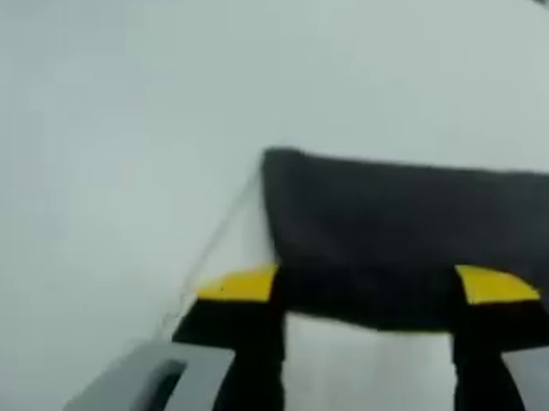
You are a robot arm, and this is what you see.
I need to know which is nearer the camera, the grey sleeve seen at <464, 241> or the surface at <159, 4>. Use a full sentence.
Of the grey sleeve seen at <464, 241> and the surface at <159, 4>, the camera is closer to the grey sleeve seen at <464, 241>.

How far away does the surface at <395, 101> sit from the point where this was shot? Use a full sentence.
In camera coordinates, the surface at <395, 101> has a depth of 21.8 centimetres.

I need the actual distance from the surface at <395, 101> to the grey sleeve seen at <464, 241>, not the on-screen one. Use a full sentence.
The straight-line distance between the surface at <395, 101> and the grey sleeve seen at <464, 241> is 11.4 centimetres.

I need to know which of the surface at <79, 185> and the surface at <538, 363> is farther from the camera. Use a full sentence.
Depth comparison of the surface at <79, 185> and the surface at <538, 363>: the farther is the surface at <79, 185>.

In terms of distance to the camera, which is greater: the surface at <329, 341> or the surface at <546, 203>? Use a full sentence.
Seen from the camera, of the surface at <329, 341> and the surface at <546, 203> the further one is the surface at <546, 203>.

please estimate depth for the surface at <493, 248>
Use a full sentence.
The camera sees the surface at <493, 248> at a depth of 15.2 centimetres.

